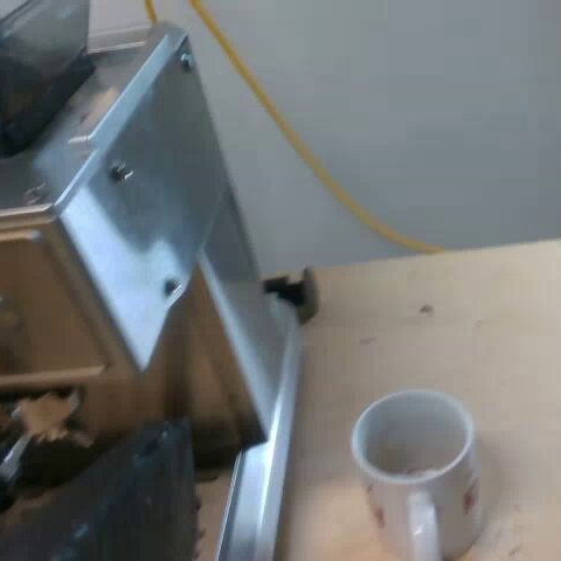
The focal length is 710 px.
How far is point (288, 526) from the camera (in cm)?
54.7
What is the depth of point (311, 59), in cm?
115.3
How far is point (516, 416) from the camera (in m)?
0.601
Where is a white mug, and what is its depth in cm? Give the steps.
Pixel: (414, 437)
Endpoints: (365, 482), (479, 469)
Apparent size = √((479 − 365)² + (482 − 469)²) = 115 px
Real size ≈ 7.8 cm
Distance from the camera = focal length × real size ÷ apparent size = 710 × 7.8 ÷ 115 = 48.2 cm
